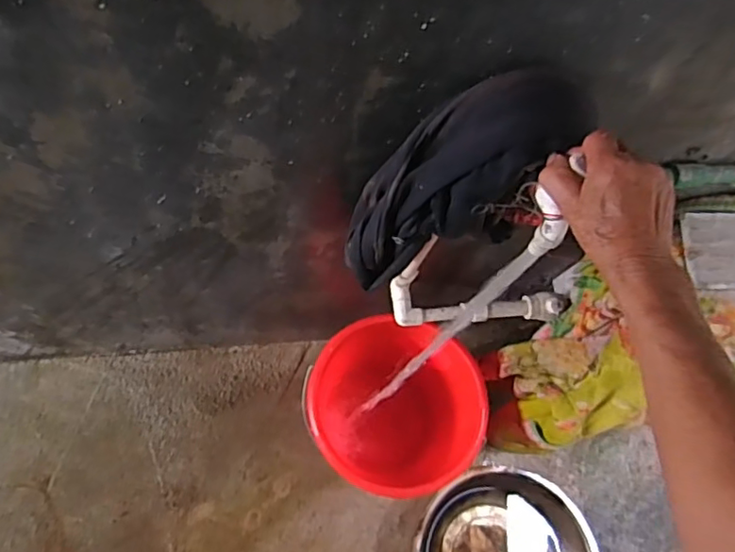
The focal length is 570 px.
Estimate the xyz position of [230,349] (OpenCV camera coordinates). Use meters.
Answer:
(-0.317, 0.165, 1.279)

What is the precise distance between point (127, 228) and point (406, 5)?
0.451 m

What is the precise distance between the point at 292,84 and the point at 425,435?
880mm

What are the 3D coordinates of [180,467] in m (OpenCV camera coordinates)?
(-0.399, 0.403, 1.186)

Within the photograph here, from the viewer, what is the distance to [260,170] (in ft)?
1.970

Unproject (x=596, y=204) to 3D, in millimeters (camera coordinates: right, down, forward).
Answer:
(160, -52, 419)

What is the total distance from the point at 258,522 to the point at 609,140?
1040mm

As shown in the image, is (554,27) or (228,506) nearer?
(554,27)

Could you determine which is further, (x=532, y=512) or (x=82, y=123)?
(x=532, y=512)

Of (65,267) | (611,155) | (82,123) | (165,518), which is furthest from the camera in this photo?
(165,518)

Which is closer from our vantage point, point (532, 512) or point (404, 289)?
point (404, 289)

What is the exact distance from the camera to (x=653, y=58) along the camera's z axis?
1.690ft

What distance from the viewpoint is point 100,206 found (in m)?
0.631

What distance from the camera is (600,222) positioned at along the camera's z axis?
0.416 meters

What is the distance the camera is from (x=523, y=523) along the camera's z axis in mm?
1213

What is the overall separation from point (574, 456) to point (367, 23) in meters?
1.133

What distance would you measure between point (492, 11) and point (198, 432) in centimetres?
105.7

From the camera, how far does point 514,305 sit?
96.7 cm

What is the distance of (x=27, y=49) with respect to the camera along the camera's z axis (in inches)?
15.54

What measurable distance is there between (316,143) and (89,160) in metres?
0.227

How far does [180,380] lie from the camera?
1244 millimetres

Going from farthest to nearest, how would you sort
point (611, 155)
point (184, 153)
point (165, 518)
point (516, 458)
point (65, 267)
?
point (516, 458) > point (165, 518) > point (65, 267) > point (184, 153) > point (611, 155)

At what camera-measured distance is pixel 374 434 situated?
1.193 metres
